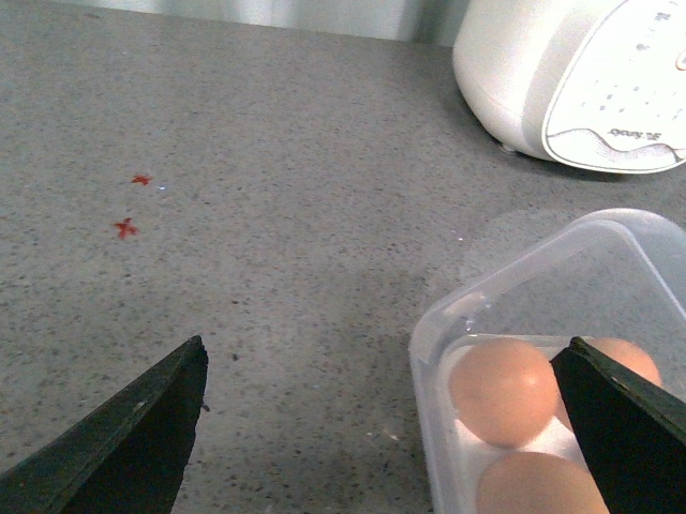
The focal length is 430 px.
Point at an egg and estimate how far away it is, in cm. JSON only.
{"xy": [504, 384], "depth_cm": 15.9}
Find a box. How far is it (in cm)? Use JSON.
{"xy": [606, 277], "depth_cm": 29.7}
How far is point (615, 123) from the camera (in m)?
0.32
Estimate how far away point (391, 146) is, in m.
0.37
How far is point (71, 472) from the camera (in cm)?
6.0
